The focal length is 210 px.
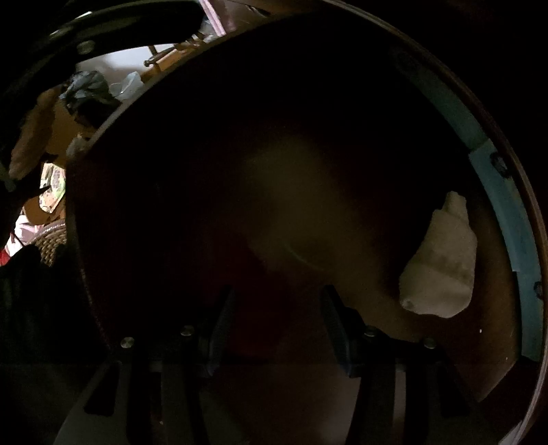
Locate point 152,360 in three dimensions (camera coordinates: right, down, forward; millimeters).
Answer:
(-47, 47, 59)

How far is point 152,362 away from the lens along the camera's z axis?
5.8 cm

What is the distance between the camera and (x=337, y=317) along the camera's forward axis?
95 mm

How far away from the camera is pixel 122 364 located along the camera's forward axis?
1.97 inches

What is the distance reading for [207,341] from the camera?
76 millimetres

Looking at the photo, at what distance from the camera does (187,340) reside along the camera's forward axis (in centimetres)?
7.3

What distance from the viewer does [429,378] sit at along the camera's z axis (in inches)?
1.78

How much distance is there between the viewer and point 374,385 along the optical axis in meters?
0.048

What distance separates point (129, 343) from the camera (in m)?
0.064
